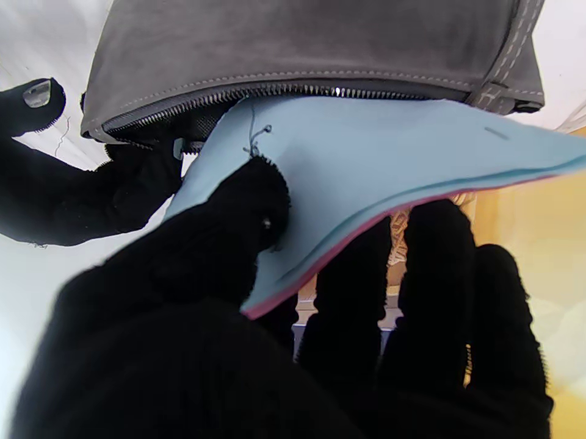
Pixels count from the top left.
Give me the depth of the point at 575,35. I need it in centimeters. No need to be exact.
Estimated at 28 cm.
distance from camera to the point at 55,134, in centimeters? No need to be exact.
Roughly 51 cm.
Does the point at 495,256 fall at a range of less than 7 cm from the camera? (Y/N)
N.
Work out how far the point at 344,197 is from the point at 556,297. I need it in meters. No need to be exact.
Close to 0.38 m.
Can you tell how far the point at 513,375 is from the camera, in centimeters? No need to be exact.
9 cm or so.
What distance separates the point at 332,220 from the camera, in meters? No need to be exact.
The camera is 0.11 m from the point at 332,220.
